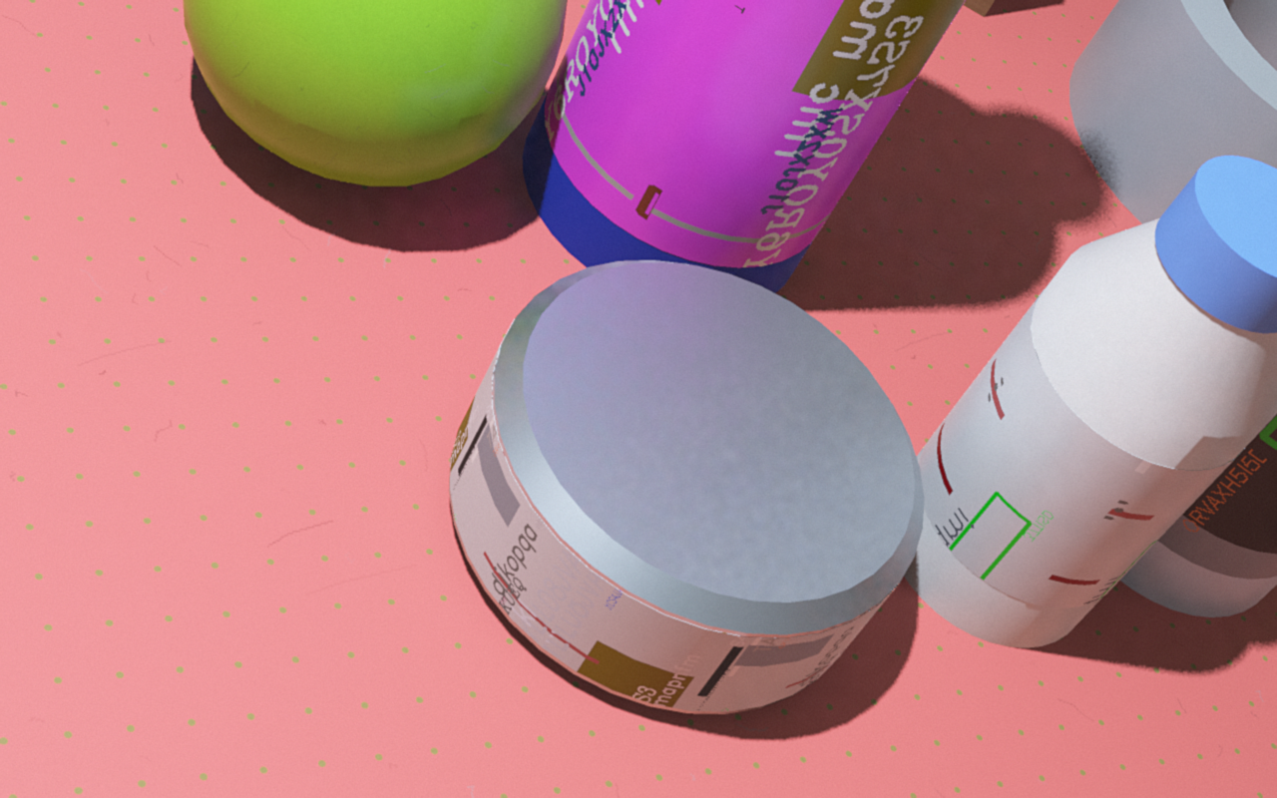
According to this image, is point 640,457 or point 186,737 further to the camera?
point 640,457

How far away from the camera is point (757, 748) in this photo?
385 millimetres

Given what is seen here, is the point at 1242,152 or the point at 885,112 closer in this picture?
the point at 885,112

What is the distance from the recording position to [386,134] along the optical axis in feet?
1.311

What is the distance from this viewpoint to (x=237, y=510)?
37.5cm

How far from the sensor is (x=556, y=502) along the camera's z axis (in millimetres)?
359

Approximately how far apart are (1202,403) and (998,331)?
11.6 centimetres

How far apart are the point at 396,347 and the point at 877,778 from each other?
0.406 ft

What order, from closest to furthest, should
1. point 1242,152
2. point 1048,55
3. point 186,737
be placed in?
1. point 186,737
2. point 1242,152
3. point 1048,55

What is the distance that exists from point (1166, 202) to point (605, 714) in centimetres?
22.7

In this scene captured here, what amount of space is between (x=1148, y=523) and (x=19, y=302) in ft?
0.697

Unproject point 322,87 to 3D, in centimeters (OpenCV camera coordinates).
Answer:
(-5.9, -5.8, 39.2)

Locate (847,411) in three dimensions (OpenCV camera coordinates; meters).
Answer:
(0.039, 0.002, 0.397)

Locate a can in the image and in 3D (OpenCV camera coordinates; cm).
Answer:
[683, 487], at (0.8, 1.5, 37.0)

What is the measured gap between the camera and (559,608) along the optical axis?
0.367 m

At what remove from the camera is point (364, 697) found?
361mm

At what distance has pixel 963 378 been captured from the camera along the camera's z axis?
0.469 meters

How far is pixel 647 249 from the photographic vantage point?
0.437 meters
